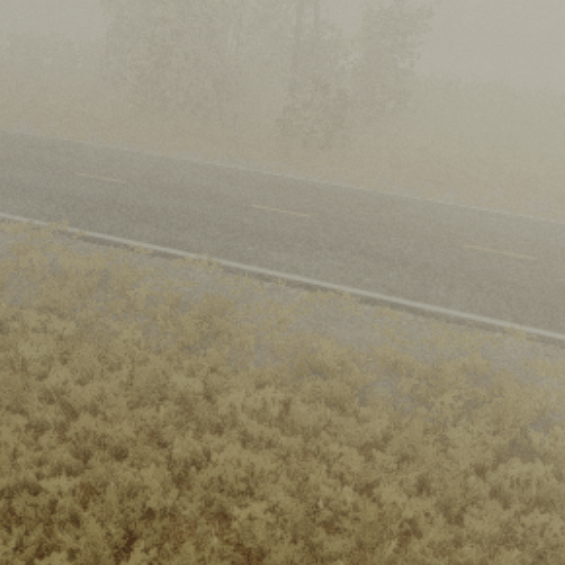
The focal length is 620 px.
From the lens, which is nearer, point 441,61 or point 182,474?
point 182,474

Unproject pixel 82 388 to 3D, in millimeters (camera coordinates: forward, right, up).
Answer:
(10029, -3344, -1789)

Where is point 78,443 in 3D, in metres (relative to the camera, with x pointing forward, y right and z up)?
(8.91, -3.06, -2.42)

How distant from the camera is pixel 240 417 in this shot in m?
9.60

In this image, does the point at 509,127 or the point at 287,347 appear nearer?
the point at 287,347

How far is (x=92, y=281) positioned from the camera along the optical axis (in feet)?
43.8

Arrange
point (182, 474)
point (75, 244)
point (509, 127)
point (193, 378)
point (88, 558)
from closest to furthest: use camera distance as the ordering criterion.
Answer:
point (88, 558) → point (182, 474) → point (193, 378) → point (75, 244) → point (509, 127)

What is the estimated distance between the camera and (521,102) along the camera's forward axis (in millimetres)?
32647

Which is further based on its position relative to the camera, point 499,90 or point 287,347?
point 499,90

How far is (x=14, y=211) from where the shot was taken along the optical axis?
16597mm

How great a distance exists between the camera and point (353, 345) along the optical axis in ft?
40.3

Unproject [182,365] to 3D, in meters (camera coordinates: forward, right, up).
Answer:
(11.06, -1.84, -1.53)

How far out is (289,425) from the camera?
33.1ft

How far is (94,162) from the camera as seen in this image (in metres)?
20.7

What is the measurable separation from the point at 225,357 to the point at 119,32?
952 inches

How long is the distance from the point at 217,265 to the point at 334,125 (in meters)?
11.9

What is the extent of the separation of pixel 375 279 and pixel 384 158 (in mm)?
10504

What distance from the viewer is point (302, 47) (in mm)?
27996

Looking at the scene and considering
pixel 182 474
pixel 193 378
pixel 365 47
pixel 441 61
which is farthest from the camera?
pixel 441 61

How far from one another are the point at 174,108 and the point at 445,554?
25487mm

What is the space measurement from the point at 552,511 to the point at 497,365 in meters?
4.36

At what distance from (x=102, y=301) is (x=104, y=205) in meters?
5.09

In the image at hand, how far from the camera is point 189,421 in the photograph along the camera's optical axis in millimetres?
10020
